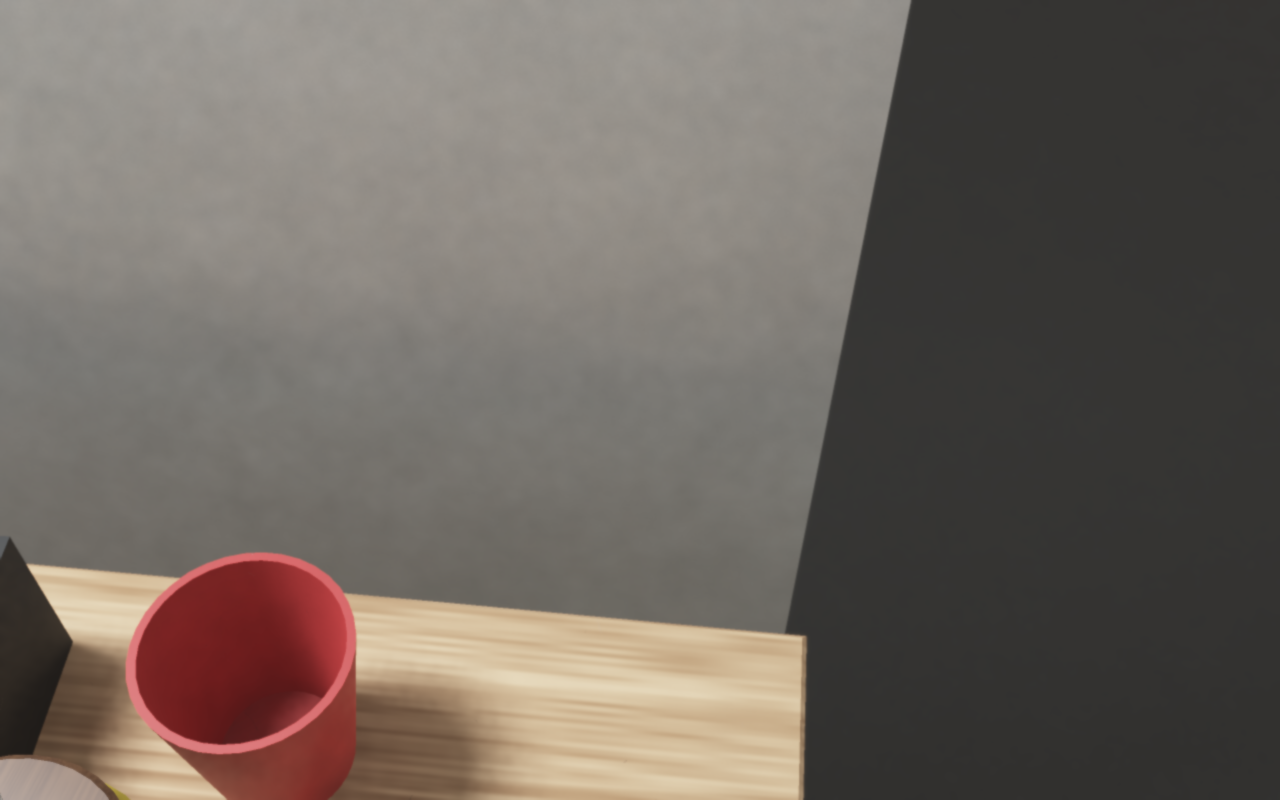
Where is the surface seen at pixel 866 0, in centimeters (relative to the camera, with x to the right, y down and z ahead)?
(7.9, -13.9, 47.7)

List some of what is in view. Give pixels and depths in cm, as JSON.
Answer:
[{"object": "cup", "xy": [251, 676], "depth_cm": 51.7}]

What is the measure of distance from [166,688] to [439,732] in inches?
4.09

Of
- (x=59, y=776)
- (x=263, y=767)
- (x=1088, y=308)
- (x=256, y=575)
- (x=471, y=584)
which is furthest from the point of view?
(x=1088, y=308)

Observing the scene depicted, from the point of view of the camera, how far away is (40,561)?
0.831 metres

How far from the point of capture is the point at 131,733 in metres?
0.522

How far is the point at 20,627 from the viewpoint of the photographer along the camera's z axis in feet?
1.641

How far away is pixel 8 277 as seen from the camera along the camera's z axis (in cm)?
63.3

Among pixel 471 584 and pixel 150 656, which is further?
pixel 471 584

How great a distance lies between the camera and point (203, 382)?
0.680 m

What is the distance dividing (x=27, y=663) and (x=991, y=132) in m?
1.668

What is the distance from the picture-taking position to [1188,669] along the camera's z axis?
4.610 feet

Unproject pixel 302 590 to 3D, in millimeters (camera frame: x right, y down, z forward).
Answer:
(-119, 67, 485)

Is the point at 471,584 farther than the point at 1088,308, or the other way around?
the point at 1088,308

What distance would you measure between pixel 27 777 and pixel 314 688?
0.550ft

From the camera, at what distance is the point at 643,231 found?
57.2cm

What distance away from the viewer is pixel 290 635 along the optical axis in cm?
50.6

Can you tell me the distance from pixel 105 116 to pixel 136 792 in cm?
26.4
